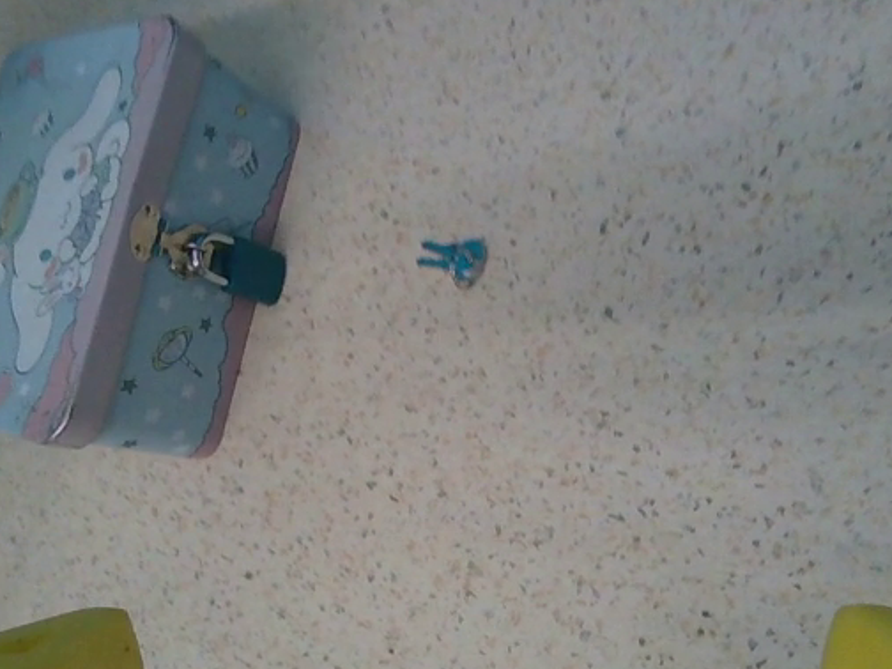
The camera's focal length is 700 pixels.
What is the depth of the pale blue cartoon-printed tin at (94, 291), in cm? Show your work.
Actual size ≈ 16.9 cm
Edge pixels: (55, 443), (167, 17)
Size in pixels = sqrt((167 - 55)^2 + (443 - 17)^2) = 440 px
Depth = focal length * actual size / size in pixels = 700 * 16.9 / 440 = 26.9 cm
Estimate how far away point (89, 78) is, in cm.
28.7
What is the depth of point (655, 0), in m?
0.253
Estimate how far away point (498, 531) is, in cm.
23.9
